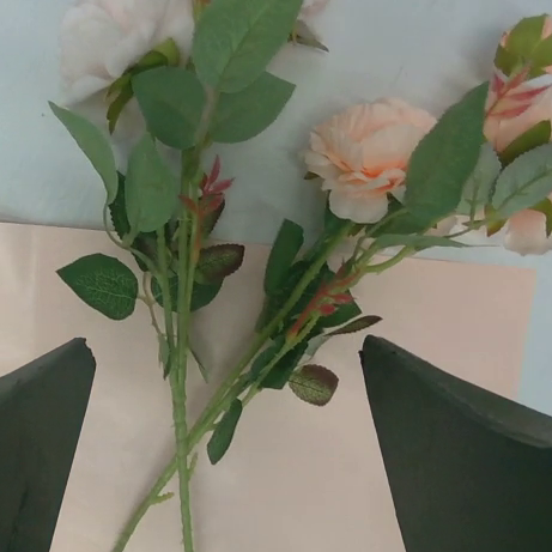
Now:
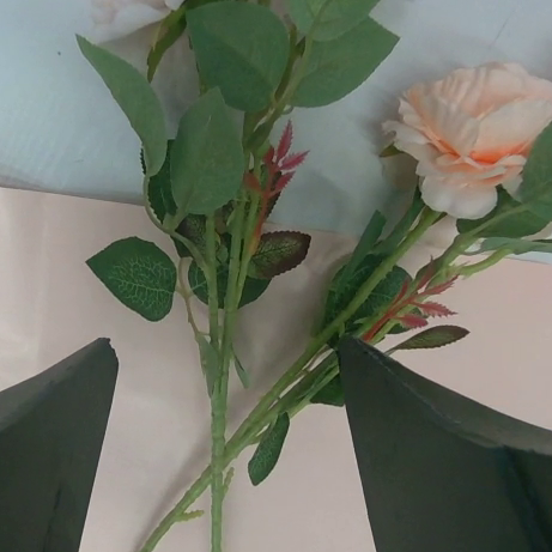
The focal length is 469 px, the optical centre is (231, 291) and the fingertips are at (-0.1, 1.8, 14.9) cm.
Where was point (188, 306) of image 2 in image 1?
[152, 311]
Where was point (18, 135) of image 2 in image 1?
[11, 181]
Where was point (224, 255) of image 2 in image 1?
[177, 267]
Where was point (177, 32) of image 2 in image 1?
[129, 94]
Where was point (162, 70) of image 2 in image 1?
[122, 122]
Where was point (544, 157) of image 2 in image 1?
[417, 169]
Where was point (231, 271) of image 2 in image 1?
[180, 278]
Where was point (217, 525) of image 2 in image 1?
[185, 504]
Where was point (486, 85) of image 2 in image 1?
[370, 116]
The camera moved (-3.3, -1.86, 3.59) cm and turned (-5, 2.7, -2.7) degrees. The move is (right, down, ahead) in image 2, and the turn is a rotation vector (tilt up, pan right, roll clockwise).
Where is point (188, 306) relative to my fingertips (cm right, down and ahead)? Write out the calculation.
In image 1: (152, 311)
Lens distortion: small
Corrected for the turn = (152, 311) rotated by (5, -2.7, 2.7) degrees = (129, 266)
Disparity in x = 129 - 188 = -59 px
Pixels from centre = 129 - 231 = -102 px
Depth = (focal length * move right - pixels from centre * move ahead) / disparity = (469 * (-3.3) - (-102) * 3.59) / (-59) = (-1547.7 - (-366.18)) / (-59) = -1181.52 / (-59) = 20.0 cm
Right of the camera = (x - centre x) * depth / focal length = (188 - 231) * 20.0 / 469 = -1.8 cm
Down from the camera = (y - centre y) * depth / focal length = (306 - 291) * 20.0 / 469 = 0.6 cm
From the fingertips = (right, down, depth) - fingertips = (-1.8, 0.6, 20.0) - (-0.1, 1.8, 14.9) = (-1.7, -1.2, 5.1) cm
Would the fingertips close on that exact spot? no
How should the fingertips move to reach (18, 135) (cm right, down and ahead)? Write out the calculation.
In image 1: (11, 181)
Lens distortion: small
Corrected for the turn = (11, 181) rotated by (5, -2.7, 2.7) degrees = (-16, 122)
Disparity in x = -16 - 18 = -34 px
Pixels from centre = -16 - 231 = -247 px
Depth = (focal length * move right - pixels from centre * move ahead) / disparity = (469 * (-3.3) - (-247) * 3.59) / (-34) = (-1547.7 - (-886.73)) / (-34) = -660.97 / (-34) = 19.4 cm
Right of the camera = (x - centre x) * depth / focal length = (18 - 231) * 19.4 / 469 = -8.8 cm
Down from the camera = (y - centre y) * depth / focal length = (135 - 291) * 19.4 / 469 = -6.5 cm
From the fingertips = (right, down, depth) - fingertips = (-8.8, -6.5, 19.4) - (-0.1, 1.8, 14.9) = (-8.7, -8.3, 4.5) cm
Would the fingertips close on that exact spot? no
